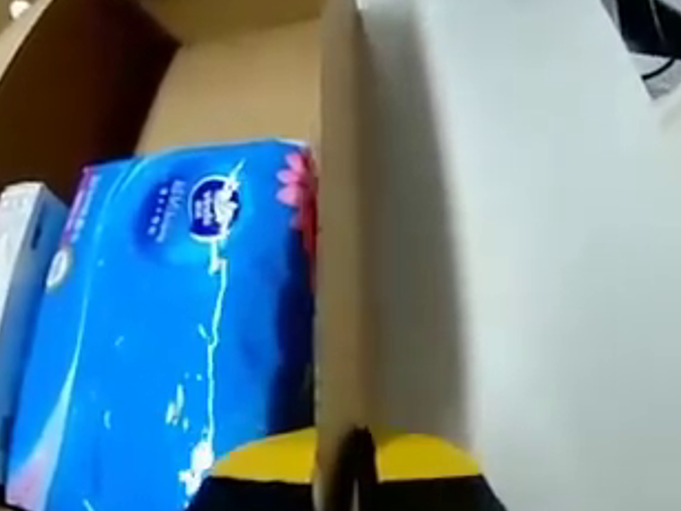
Pixel [531, 34] appears at a camera distance of 231 millimeters.
Of the shoe box at [69, 56] and the narrow white carton at [5, 332], nearest the camera position is the narrow white carton.
Relative to the camera, the blue soft tissue pack at [171, 332] sits at a depth of 123 millimeters.
For pixel [629, 419] versus pixel [443, 63], the deeper object is pixel [443, 63].
The image puts pixel [23, 467] at a depth of 114 millimeters.
Along the camera's viewing axis, pixel [383, 116] is 225 millimeters out.
The estimated depth of pixel [23, 313] from the camera is 143 millimeters.
Pixel [266, 167] sits 142 millimeters from the camera.
